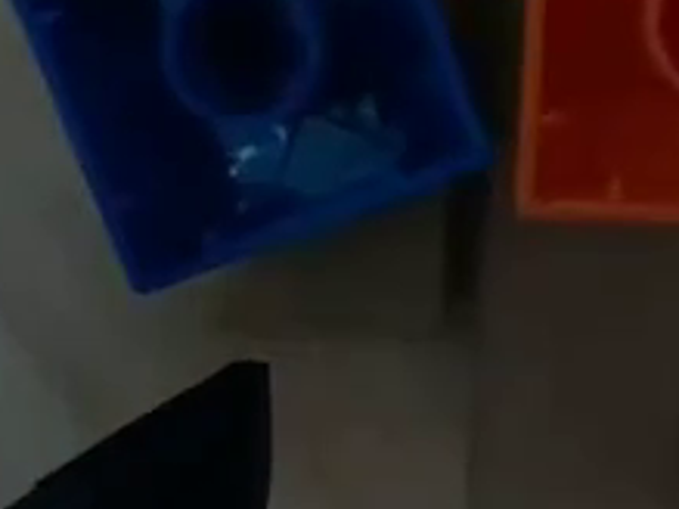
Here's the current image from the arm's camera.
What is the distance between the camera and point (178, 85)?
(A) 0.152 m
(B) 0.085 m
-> (B)
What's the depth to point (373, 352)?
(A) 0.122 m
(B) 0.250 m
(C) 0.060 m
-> (A)
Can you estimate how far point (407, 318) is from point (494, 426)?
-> 0.016 m
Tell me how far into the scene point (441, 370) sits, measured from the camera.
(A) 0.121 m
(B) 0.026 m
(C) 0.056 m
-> (A)
